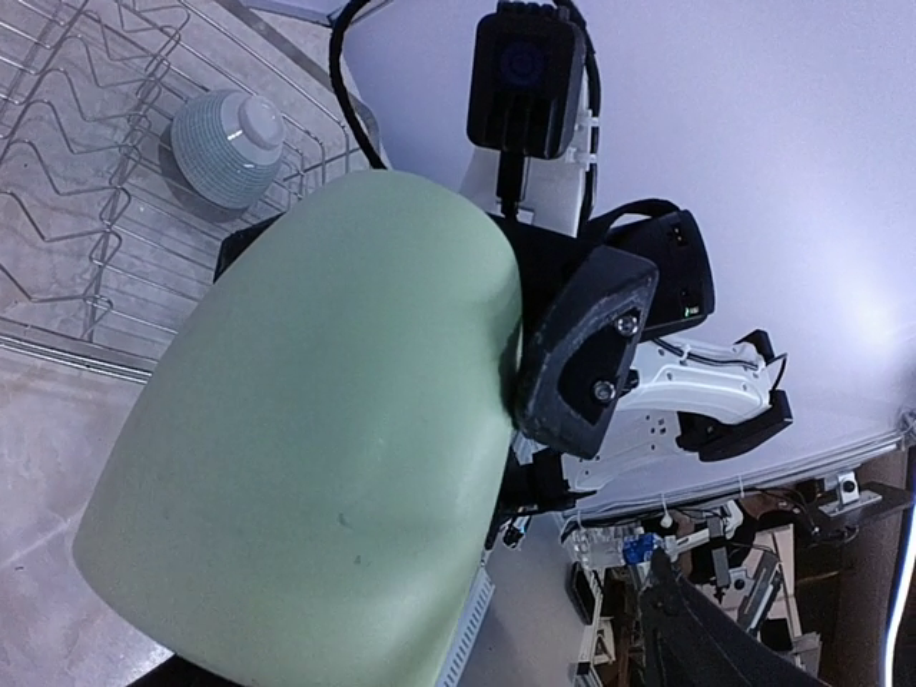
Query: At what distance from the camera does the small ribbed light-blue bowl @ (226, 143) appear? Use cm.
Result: roughly 34 centimeters
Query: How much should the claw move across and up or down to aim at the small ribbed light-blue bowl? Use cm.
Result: 18 centimeters to the left; 8 centimeters up
